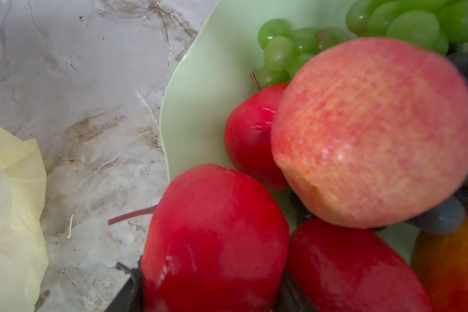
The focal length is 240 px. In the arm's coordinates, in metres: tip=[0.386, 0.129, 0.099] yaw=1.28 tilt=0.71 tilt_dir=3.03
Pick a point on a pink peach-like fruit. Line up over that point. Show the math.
Pink peach-like fruit: pixel (372, 132)
Going straight down, the gripper lands at: (212, 280)
Offset right in the picture: about 0.050 m
Offset up in the picture: about 0.045 m
Picture right, in the arm's axes = (cos(yaw), sin(yaw)) = (cos(1.28), sin(1.28)) = (0.287, 0.958)
Picture up, in the arm's axes = (-sin(yaw), cos(yaw)) = (-0.958, 0.287)
Move = offset right * picture right + offset up * picture up = 0.050 * (0.287, 0.958) + 0.045 * (-0.958, 0.287) = (-0.029, 0.061) m
Goal = tip + move = (0.386, 0.129) + (-0.029, 0.061) = (0.357, 0.190) m
Length of the move = sqrt((-0.029)^2 + 0.061^2) = 0.068 m
Lined up already (within 0.02 m)? 0.068 >= 0.02, so no
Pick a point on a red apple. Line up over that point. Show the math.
Red apple: pixel (211, 253)
Going straight down, the gripper lands at: (212, 280)
Offset right in the picture: about 0.003 m
Offset up in the picture: about 0.014 m
Picture right, in the arm's axes = (cos(yaw), sin(yaw)) = (cos(1.28), sin(1.28)) = (0.287, 0.958)
Picture up, in the arm's axes = (-sin(yaw), cos(yaw)) = (-0.958, 0.287)
Move = offset right * picture right + offset up * picture up = 0.003 * (0.287, 0.958) + 0.014 * (-0.958, 0.287) = (-0.013, 0.007) m
Goal = tip + move = (0.386, 0.129) + (-0.013, 0.007) = (0.373, 0.136) m
Length of the move = sqrt((-0.013)^2 + 0.007^2) = 0.015 m
Lined up already (within 0.02 m)? 0.015 < 0.02, so yes
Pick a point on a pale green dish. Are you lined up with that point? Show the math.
Pale green dish: pixel (207, 55)
Going straight down, the gripper lands at: (212, 280)
Offset right in the picture: about -0.006 m
Offset up in the picture: about 0.106 m
Picture right, in the arm's axes = (cos(yaw), sin(yaw)) = (cos(1.28), sin(1.28)) = (0.287, 0.958)
Picture up, in the arm's axes = (-sin(yaw), cos(yaw)) = (-0.958, 0.287)
Move = offset right * picture right + offset up * picture up = -0.006 * (0.287, 0.958) + 0.106 * (-0.958, 0.287) = (-0.103, 0.025) m
Goal = tip + move = (0.386, 0.129) + (-0.103, 0.025) = (0.283, 0.154) m
Length of the move = sqrt((-0.103)^2 + 0.025^2) = 0.106 m
Lined up (within 0.02 m)? 0.106 >= 0.02, so no
